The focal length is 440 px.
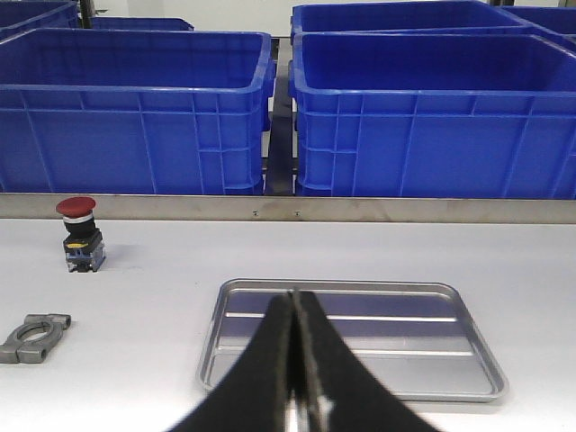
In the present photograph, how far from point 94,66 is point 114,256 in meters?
0.454

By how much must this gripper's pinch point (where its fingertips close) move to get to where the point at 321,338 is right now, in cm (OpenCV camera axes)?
(0.4, -0.6, -2.8)

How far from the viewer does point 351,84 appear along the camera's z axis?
0.825 metres

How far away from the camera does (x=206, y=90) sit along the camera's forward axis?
20.60 inches

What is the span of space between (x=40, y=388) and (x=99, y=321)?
8.1 cm

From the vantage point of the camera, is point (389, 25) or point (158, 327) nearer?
point (158, 327)

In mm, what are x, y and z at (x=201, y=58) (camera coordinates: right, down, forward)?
(-152, -266, 805)

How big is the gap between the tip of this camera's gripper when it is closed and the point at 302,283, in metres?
0.347

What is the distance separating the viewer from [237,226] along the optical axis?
1.937 feet

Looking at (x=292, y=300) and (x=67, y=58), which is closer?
(x=292, y=300)

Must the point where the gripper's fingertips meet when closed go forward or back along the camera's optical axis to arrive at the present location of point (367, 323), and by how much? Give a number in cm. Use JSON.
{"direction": "forward", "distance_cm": 29.4}

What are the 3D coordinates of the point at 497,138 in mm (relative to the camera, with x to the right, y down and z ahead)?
(262, -84, 552)

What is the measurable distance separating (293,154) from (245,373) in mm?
644

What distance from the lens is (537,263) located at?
20.13 inches

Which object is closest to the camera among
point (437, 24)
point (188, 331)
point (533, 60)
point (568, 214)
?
point (188, 331)

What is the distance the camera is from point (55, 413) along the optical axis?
0.322m

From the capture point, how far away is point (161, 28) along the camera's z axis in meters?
2.005

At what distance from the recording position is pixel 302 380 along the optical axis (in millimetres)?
85

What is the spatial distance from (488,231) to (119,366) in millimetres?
463

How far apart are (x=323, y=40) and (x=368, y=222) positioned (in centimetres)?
36.9

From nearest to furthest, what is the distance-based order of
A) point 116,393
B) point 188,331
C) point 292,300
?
1. point 292,300
2. point 116,393
3. point 188,331

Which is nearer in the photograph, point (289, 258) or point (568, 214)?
point (289, 258)

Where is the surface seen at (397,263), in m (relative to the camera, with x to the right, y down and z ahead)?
(0.128, 0.066, 0.508)

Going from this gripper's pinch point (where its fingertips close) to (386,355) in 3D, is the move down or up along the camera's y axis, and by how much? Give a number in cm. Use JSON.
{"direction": "down", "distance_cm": 9.4}

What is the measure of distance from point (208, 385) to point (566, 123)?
1.648 feet

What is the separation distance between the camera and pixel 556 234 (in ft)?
1.882

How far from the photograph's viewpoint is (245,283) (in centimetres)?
45.9
